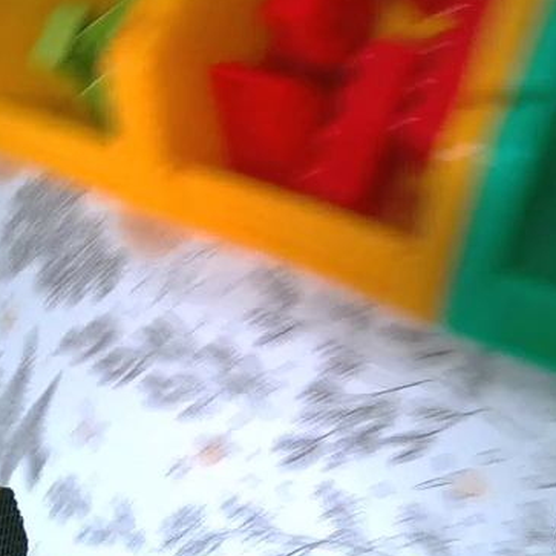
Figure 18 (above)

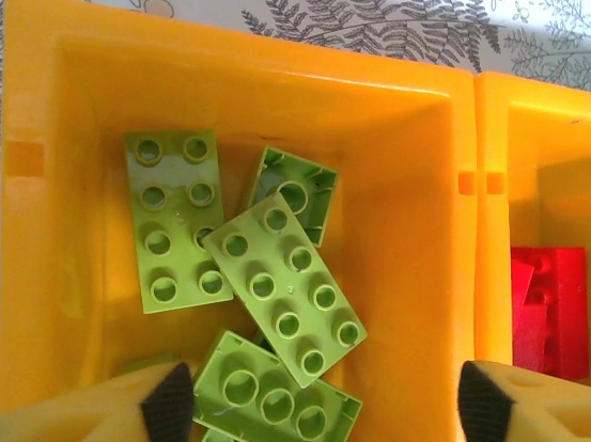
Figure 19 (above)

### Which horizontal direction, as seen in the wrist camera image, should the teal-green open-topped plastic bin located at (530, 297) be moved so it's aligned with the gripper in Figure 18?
left

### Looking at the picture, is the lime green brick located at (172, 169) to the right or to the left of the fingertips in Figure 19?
left

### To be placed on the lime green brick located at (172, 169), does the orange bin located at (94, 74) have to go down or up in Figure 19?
down

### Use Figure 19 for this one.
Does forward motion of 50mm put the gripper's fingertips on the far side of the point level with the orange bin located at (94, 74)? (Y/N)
Y.

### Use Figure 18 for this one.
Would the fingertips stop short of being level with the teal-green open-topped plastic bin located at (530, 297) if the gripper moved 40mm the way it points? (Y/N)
Y.

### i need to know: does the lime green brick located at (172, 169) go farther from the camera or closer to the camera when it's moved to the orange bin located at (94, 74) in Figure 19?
closer

